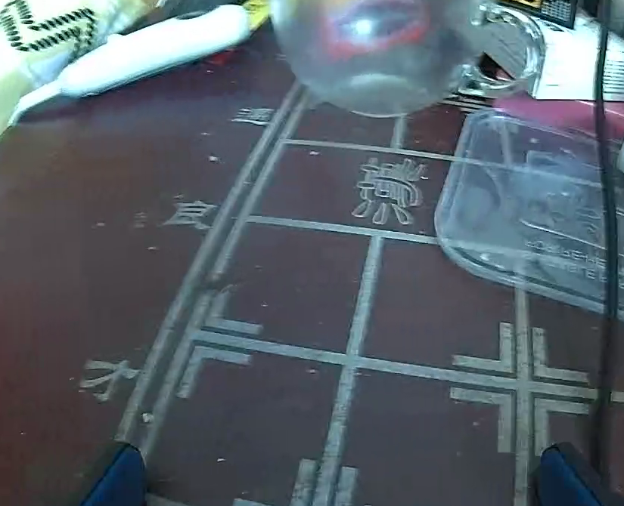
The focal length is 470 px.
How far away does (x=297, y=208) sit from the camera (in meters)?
0.21

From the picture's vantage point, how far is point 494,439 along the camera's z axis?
0.13 metres

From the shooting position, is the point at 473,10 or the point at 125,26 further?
the point at 125,26

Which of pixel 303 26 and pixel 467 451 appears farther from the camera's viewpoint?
pixel 303 26

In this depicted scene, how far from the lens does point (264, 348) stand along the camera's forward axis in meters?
0.16

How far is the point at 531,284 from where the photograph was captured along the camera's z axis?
6.73 inches

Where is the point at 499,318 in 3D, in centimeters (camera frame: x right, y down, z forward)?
(7.0, 2.3, 16.2)

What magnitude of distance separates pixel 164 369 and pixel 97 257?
7.5 centimetres

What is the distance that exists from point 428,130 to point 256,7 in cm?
20.3

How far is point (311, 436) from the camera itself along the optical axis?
5.42 inches

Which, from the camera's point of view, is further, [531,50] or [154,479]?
[531,50]

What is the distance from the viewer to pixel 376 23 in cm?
19.1

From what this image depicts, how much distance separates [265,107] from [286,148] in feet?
0.16

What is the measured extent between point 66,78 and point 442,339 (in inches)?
12.58

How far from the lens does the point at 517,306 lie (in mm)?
165

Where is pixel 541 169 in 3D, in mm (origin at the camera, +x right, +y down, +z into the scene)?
(119, -47, 221)

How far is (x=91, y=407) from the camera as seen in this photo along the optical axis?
14.9cm

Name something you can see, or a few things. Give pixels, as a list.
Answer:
- clear plastic lid (559,220)
- clear glass cup (385,32)
